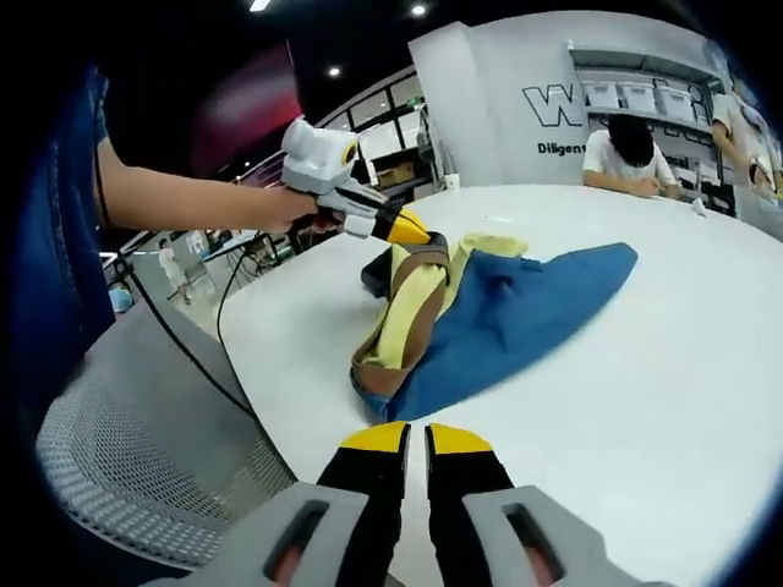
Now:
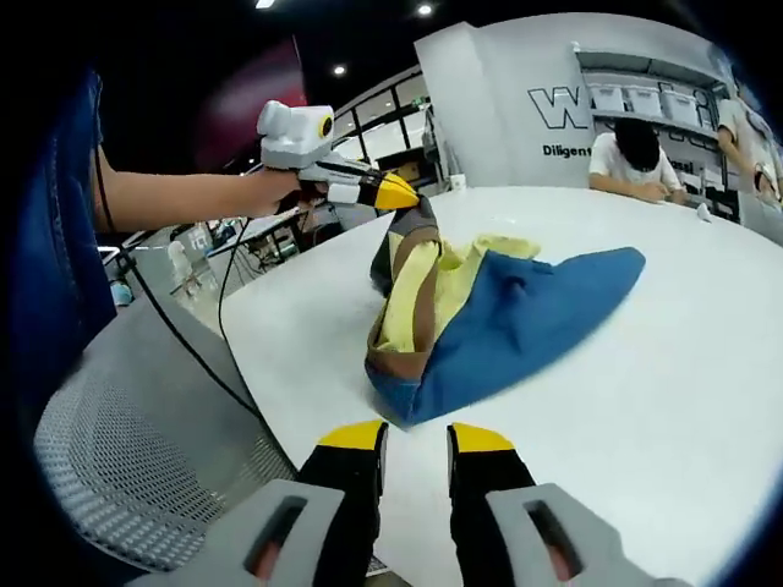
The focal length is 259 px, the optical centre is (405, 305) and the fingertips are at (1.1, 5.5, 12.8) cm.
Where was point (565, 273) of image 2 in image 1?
[555, 270]
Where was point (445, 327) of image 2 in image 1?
[433, 328]
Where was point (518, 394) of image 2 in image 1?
[504, 391]
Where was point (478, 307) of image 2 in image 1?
[465, 306]
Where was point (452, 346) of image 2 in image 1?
[438, 345]
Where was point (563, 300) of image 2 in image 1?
[552, 297]
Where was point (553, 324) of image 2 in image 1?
[542, 322]
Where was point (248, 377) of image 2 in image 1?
[244, 380]
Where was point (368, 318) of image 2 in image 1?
[360, 320]
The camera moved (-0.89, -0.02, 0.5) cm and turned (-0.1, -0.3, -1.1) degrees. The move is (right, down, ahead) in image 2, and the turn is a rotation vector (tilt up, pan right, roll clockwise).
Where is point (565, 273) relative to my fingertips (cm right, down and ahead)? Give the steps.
Same point in image 1: (555, 270)
Lens distortion: too large to triangulate
Depth by eye ~ 26.9 cm
Right of the camera ~ 19.4 cm
Down from the camera ~ -3.9 cm
From the fingertips = (right, down, depth) - fingertips = (19.4, -3.9, 26.9) - (1.1, 5.5, 12.8) = (18.3, -9.4, 14.1) cm
If I closed now, would that point be between the fingertips? no
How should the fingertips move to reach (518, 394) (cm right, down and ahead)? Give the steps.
Same point in image 1: (504, 391)
Lens distortion: too large to triangulate
Depth by eye ~ 17.0 cm
Right of the camera ~ 8.3 cm
Down from the camera ~ 6.5 cm
From the fingertips = (right, down, depth) - fingertips = (8.3, 6.5, 17.0) - (1.1, 5.5, 12.8) = (7.2, 1.0, 4.2) cm
If I closed now, would that point be between the fingertips? no
